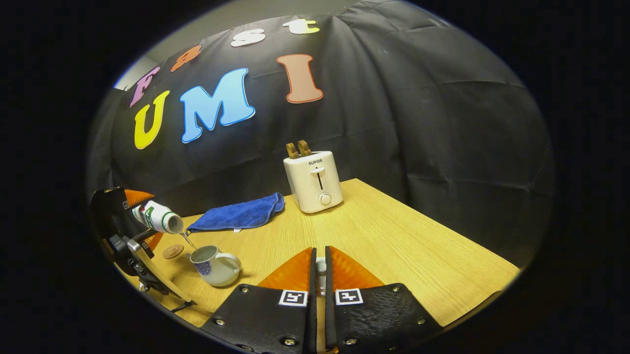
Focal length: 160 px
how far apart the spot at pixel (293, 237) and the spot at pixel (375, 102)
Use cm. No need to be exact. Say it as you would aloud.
sixty-four centimetres
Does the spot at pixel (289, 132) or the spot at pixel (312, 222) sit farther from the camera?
the spot at pixel (289, 132)
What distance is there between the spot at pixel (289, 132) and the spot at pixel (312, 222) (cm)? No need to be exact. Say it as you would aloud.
forty-four centimetres
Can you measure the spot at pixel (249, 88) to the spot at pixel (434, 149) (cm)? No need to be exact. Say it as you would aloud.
seventy-seven centimetres
